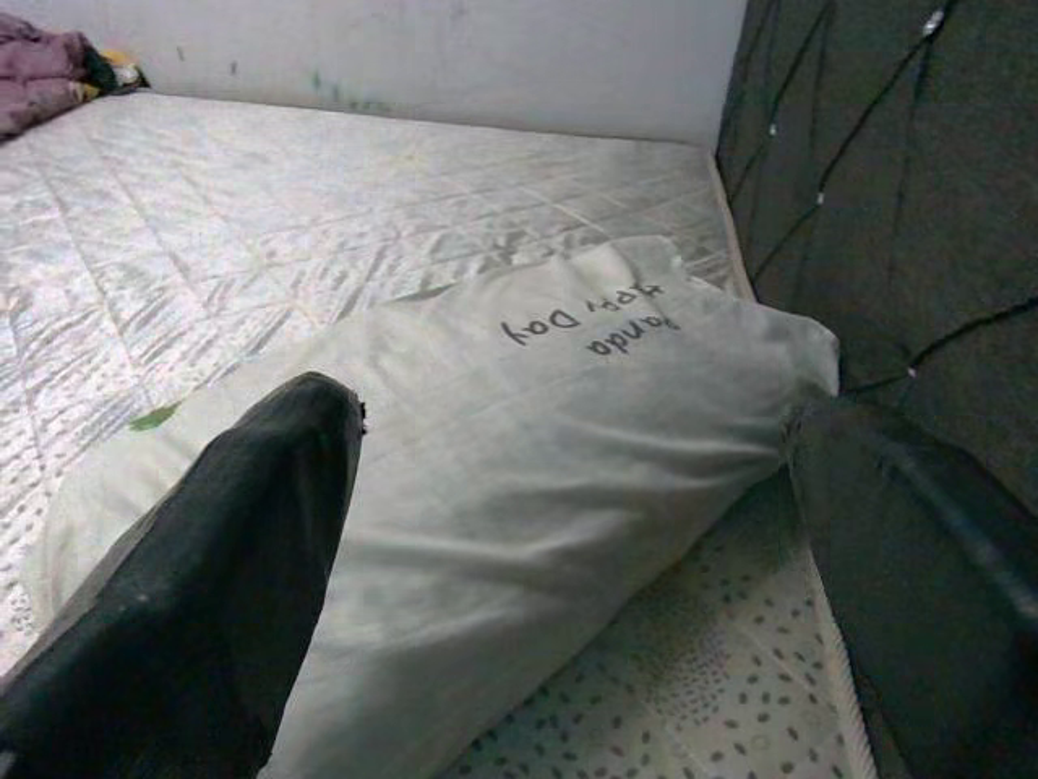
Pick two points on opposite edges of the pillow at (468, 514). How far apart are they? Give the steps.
True span ~ 29.3 cm
Edges: (317, 338), (582, 645)
Span in the image = sqrt((582 - 317)**2 + (645 - 338)**2) = 406 px
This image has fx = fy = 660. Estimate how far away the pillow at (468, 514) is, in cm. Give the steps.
Distance = focal length * true span / span in the image = 660 * 29.3 / 406 = 47.6 cm
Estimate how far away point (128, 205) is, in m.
1.030
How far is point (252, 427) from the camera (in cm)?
7.7
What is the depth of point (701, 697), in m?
0.448
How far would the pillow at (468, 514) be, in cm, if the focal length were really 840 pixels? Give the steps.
Distance = focal length * true span / span in the image = 840 * 29.3 / 406 = 60.6 cm
